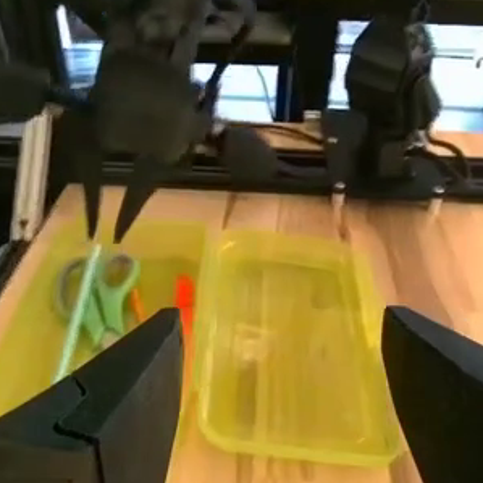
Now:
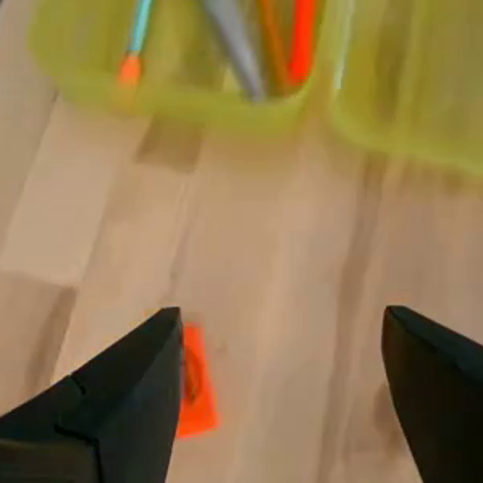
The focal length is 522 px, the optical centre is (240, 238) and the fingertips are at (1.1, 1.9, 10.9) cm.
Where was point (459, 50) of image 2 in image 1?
[295, 373]
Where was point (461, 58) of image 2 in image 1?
[297, 378]
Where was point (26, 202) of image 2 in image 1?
out of view
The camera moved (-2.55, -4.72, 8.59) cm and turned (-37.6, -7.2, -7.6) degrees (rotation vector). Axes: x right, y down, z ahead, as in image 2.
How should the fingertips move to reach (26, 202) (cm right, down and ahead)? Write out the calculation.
Same point in image 1: out of view, so can't triangulate
Depth by eye ≈ 26.3 cm
Right of the camera = (x - centre x) · depth / focal length = (26 - 240) · 26.3 / 522 = -10.8 cm
Down from the camera = (y - centre y) · depth / focal length = (202 - 238) · 26.3 / 522 = -1.8 cm
Offset = (right, down, depth) - fingertips = (-10.8, -1.8, 26.3) - (1.1, 1.9, 10.9) = (-11.9, -3.7, 15.4) cm
Would the fingertips close on that exact spot? no
